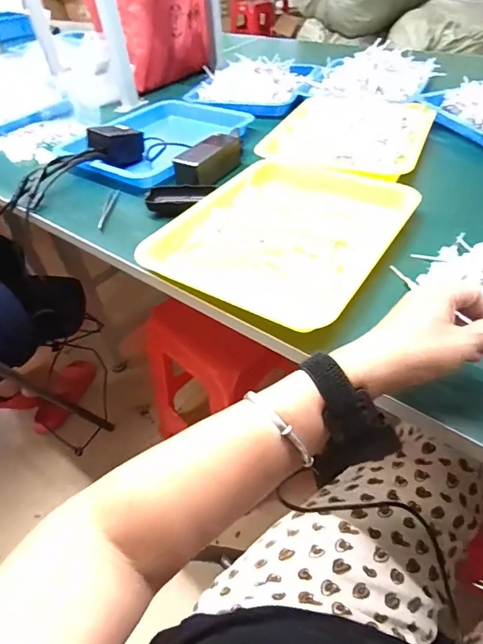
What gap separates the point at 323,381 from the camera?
273 mm

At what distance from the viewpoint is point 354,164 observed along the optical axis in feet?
2.122

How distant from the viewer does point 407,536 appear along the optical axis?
469 mm

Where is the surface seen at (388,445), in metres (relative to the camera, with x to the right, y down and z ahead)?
(0.115, 0.096, 0.314)

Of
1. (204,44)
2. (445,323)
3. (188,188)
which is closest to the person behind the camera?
(445,323)

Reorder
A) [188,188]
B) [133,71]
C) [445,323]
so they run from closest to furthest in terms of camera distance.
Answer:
[445,323] < [188,188] < [133,71]

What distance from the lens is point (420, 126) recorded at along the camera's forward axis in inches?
28.01

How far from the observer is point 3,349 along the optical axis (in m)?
0.873

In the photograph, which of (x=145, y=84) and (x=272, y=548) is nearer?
(x=272, y=548)

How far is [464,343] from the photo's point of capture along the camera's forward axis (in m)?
0.289

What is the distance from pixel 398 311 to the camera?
310 millimetres

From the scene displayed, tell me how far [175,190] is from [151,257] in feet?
0.609

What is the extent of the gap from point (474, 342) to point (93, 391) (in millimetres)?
1254

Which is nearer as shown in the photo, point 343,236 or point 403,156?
point 343,236

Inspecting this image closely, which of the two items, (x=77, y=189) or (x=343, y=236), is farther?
(x=77, y=189)

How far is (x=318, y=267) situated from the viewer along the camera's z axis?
0.487 m

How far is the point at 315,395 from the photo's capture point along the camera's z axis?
0.270m

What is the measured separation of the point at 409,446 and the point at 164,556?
1.409 ft

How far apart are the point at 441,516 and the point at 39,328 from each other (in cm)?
85.1

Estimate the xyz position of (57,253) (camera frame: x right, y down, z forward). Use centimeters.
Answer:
(-48.2, -17.8, 105.4)

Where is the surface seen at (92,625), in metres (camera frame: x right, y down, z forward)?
(-0.077, 0.157, 0.209)

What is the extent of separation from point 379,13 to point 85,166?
2.017 metres

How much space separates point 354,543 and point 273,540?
9.4cm
